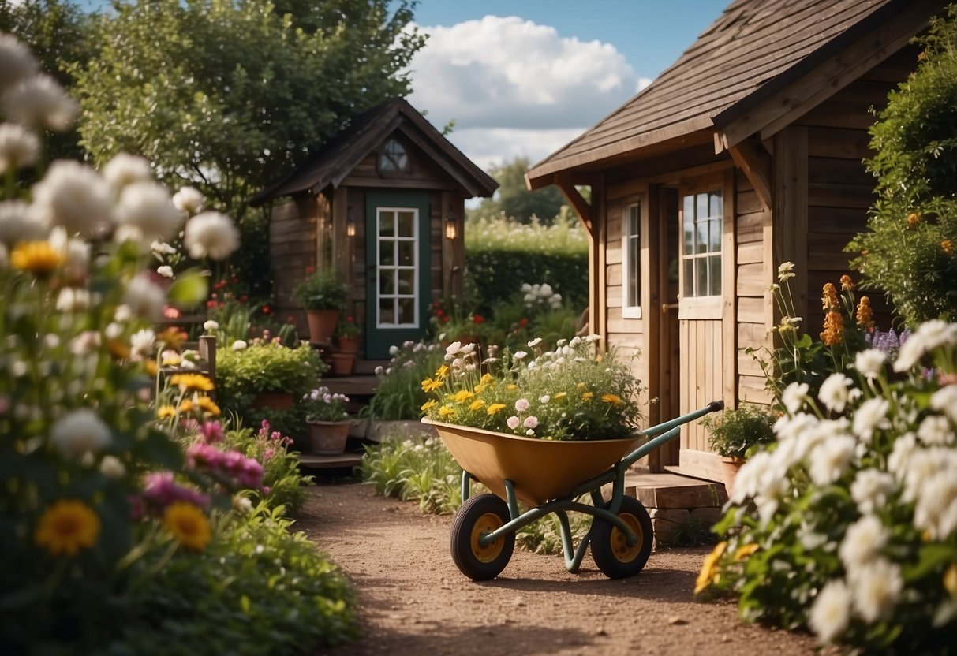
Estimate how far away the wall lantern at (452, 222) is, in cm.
1379.7
